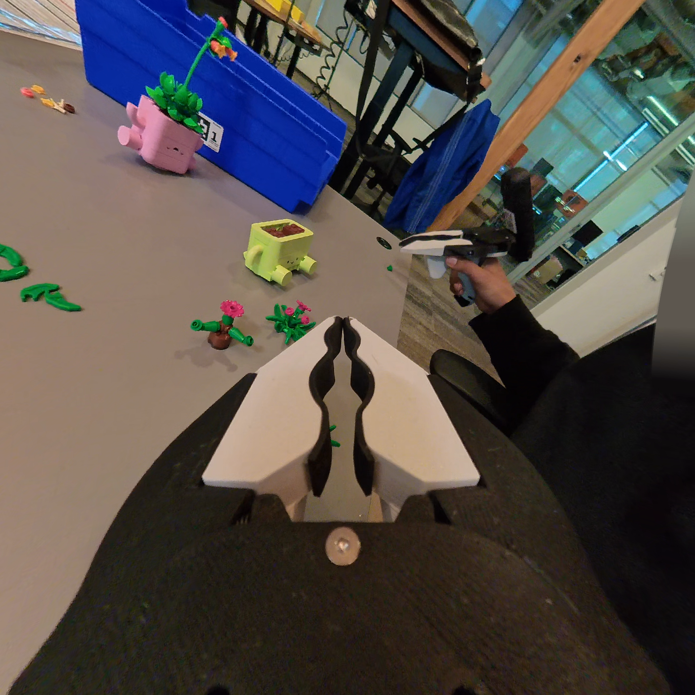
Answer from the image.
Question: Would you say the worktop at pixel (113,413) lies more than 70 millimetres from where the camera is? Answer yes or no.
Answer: yes

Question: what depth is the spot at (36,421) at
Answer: The depth of the spot at (36,421) is 138 millimetres.

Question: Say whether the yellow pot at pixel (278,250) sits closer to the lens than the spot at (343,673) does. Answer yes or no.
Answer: no

